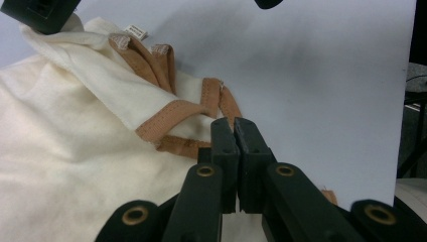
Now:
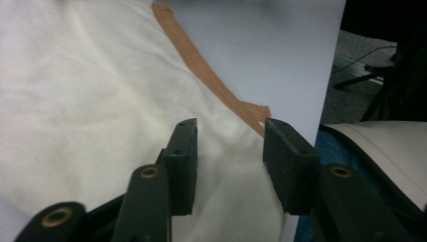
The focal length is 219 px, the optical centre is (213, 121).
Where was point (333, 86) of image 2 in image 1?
hidden
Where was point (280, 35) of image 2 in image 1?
[337, 92]
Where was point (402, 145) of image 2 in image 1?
out of view
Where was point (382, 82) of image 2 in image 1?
[417, 108]
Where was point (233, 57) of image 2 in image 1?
[285, 119]
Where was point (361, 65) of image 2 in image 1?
hidden
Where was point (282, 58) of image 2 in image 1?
[341, 122]
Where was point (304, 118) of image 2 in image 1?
hidden
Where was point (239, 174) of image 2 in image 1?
out of view
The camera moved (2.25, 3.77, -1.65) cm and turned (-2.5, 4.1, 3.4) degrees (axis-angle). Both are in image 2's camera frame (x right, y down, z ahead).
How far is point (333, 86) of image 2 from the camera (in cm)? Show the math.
In image 1: hidden, so can't triangulate
Estimated depth ≈ 101.0 cm
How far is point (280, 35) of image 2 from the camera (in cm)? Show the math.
In image 1: (337, 92)
Lens distortion: small
Corrected for the turn = (337, 92) rotated by (2.5, -4.1, -3.4) degrees = (316, 77)
Shift in y = 77 - 35 = 42 px
Pixels from centre = 77 - 121 = -44 px
Depth = (focal length * move down - pixels from centre * move ahead) / shift = (219 * 3.77 - (-44) * (-1.65)) / 42 = (825.63 - 72.6) / 42 = 753.03 / 42 = 17.9 cm
